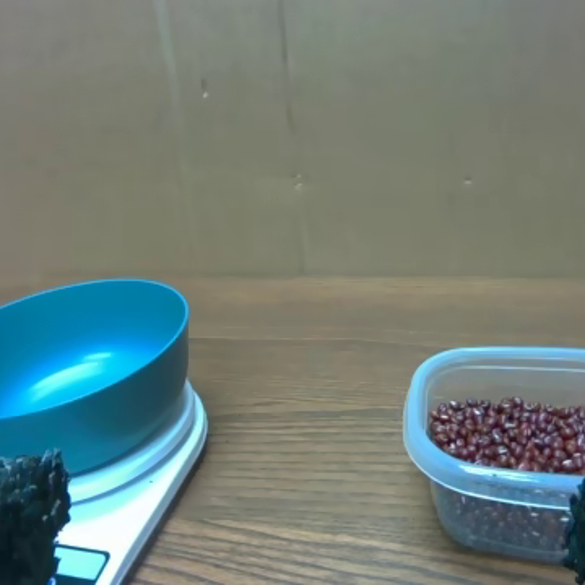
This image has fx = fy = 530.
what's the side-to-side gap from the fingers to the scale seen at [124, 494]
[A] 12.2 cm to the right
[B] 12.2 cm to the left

B

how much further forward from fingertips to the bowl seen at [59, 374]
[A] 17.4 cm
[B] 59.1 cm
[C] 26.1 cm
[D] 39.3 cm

C

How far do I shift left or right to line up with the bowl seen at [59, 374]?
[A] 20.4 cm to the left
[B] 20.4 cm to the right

A

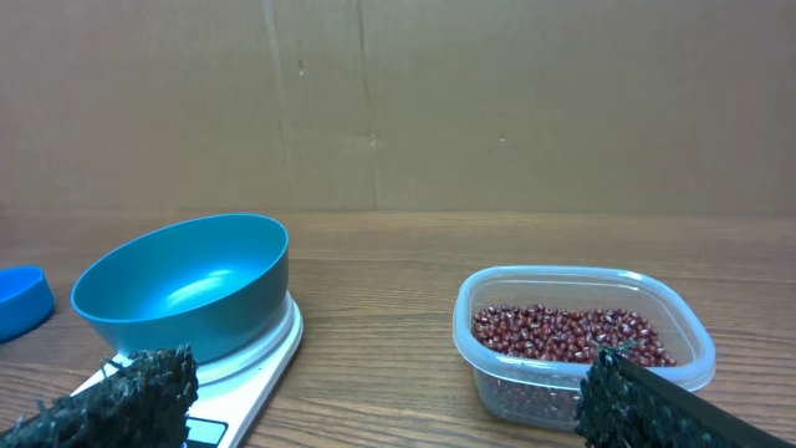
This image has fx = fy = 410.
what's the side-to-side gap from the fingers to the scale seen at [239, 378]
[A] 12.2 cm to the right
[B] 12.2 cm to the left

B

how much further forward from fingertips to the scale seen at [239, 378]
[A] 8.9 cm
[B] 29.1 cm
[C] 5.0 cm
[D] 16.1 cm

D

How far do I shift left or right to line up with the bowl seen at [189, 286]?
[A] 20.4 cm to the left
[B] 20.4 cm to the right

A

